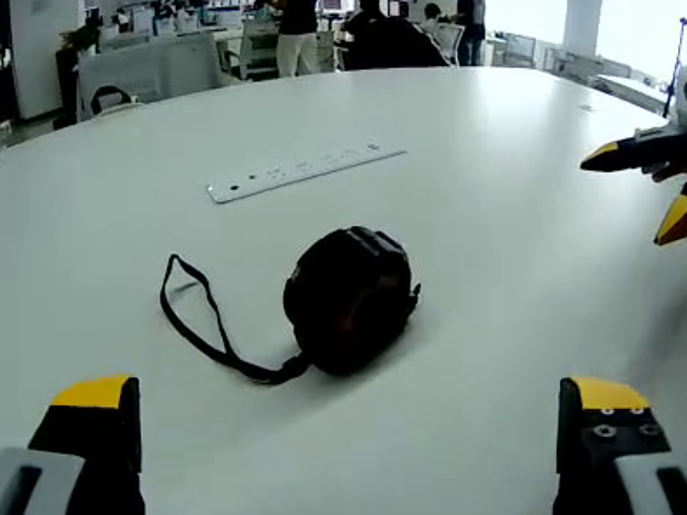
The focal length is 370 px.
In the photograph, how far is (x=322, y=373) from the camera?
24.7 centimetres

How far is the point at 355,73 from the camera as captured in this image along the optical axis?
105.2cm

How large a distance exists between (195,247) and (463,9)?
407.2 cm

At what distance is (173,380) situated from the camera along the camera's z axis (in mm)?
232

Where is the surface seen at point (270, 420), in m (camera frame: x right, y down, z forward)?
(-0.048, 0.106, 0.217)

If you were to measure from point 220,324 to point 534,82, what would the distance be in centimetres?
150.8

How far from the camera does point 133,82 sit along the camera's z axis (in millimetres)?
796

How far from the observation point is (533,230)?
0.39 m

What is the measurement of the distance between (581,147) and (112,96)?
1135 millimetres

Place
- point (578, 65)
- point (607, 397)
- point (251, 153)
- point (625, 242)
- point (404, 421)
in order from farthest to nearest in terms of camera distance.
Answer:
point (578, 65) → point (251, 153) → point (625, 242) → point (404, 421) → point (607, 397)

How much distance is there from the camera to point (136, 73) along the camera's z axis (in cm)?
79.7

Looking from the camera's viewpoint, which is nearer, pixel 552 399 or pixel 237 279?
pixel 552 399

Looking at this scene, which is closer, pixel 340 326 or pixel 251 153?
pixel 340 326

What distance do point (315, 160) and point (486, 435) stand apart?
41.9cm

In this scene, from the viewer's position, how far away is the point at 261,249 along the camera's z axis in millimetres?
352

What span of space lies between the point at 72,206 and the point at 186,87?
2.121 ft

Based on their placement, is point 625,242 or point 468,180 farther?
point 468,180

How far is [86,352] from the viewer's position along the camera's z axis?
0.781 ft

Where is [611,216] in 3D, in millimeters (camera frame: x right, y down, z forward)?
(376, -46, 413)

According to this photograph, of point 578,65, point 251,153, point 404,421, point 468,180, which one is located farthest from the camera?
point 578,65

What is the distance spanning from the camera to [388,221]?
1.296 feet

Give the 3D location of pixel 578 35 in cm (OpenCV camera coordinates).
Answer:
(336.3, -308.1, 370.6)

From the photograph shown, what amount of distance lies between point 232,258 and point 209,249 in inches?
1.18
